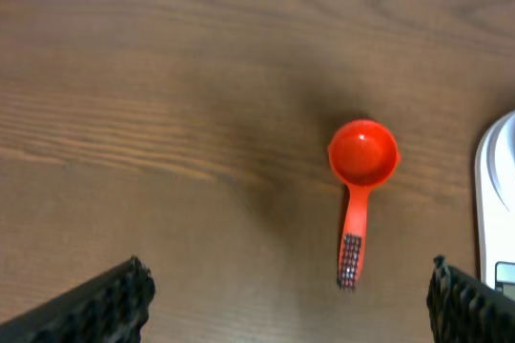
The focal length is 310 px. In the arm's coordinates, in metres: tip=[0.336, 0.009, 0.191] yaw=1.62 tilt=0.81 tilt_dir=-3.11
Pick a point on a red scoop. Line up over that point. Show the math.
Red scoop: pixel (357, 210)
Where the gripper would land: (288, 283)
Offset right in the image ≈ 0.061 m
Offset up in the image ≈ 0.064 m
Image right, in the arm's axes = (cos(yaw), sin(yaw)) = (cos(1.62), sin(1.62)) = (-0.049, 0.999)
Image up, in the arm's axes = (-sin(yaw), cos(yaw)) = (-0.999, -0.049)
Move = offset right × image right + offset up × image up = 0.061 × (-0.049, 0.999) + 0.064 × (-0.999, -0.049) = (-0.067, 0.058) m
Goal = tip + move = (0.336, 0.009) + (-0.067, 0.058) = (0.269, 0.067) m
Length of the move = √((-0.067)² + 0.058²) = 0.089 m
Already lined up (within 0.02 m)? 0.089 ≥ 0.02, so no
